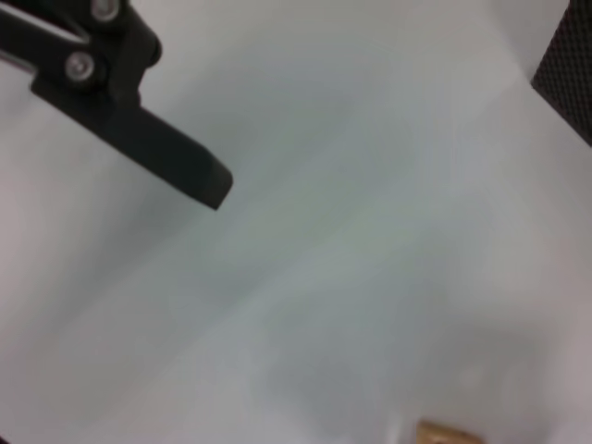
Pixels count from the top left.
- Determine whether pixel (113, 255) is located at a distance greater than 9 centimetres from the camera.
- Yes
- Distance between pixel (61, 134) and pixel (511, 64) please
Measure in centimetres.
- About 17.5 centimetres
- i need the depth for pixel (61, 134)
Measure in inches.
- About 9.1 inches
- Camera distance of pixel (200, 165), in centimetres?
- About 9.0 centimetres
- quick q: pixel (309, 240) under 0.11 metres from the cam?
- No
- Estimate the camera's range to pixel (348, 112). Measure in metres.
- About 0.206 metres
